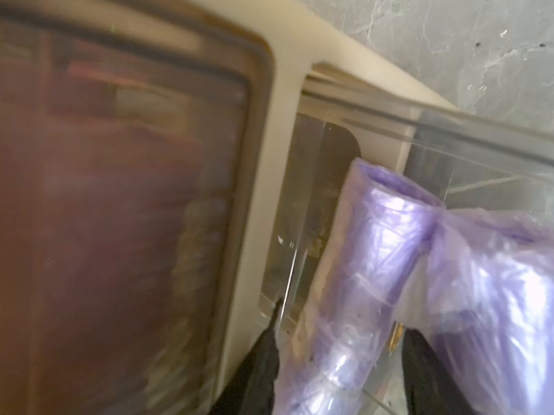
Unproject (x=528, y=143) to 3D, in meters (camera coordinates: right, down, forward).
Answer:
(0.142, -0.033, 0.145)

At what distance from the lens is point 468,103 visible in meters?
0.164

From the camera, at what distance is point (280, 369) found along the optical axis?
0.386 ft

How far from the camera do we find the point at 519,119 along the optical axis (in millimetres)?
146

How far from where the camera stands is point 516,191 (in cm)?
15.2

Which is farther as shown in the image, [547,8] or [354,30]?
[354,30]

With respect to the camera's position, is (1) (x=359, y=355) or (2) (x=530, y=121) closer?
(1) (x=359, y=355)

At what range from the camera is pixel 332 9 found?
9.00 inches

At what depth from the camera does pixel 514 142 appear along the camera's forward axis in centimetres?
15.0

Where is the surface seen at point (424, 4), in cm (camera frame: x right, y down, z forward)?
(9.9, -12.8, 17.6)

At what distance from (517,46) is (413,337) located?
0.165 m

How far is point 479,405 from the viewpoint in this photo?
0.226ft

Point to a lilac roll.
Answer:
(348, 268)

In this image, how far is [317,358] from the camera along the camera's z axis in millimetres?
103

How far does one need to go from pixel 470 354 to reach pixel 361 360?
35 mm

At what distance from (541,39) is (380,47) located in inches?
3.95

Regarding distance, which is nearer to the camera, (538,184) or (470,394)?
(470,394)

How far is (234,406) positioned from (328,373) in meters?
0.041
